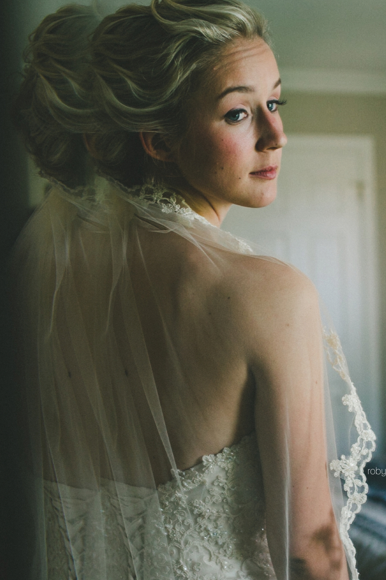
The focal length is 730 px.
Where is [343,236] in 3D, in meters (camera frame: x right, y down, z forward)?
(0.97, -0.34, 4.69)

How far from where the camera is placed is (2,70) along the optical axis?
0.39m

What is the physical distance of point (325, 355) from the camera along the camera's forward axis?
890 mm

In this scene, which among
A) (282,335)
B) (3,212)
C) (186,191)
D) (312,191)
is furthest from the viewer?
(312,191)

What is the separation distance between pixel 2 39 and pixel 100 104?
53 centimetres

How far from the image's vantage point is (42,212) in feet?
3.13

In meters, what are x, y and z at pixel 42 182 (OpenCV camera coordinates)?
(-0.24, -0.17, 1.20)

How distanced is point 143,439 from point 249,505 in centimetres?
15

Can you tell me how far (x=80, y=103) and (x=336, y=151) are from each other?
13.1 ft

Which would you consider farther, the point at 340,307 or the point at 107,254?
the point at 340,307

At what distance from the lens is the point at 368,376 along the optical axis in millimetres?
4721

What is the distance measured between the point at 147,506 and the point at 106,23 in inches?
23.0

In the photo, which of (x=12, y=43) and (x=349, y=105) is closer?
(x=12, y=43)

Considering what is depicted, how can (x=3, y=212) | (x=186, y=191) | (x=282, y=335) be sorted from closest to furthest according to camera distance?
(x=3, y=212)
(x=282, y=335)
(x=186, y=191)

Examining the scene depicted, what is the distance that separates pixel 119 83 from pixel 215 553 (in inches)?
22.8

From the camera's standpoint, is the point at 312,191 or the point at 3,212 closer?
the point at 3,212

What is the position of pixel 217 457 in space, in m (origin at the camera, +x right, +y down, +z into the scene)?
(0.03, 0.20, 0.86)

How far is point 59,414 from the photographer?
89cm

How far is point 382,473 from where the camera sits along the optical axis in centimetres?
244

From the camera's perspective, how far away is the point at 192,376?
2.79 ft

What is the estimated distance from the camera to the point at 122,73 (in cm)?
89

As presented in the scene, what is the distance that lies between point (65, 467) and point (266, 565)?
282 mm

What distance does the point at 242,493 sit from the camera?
0.87m
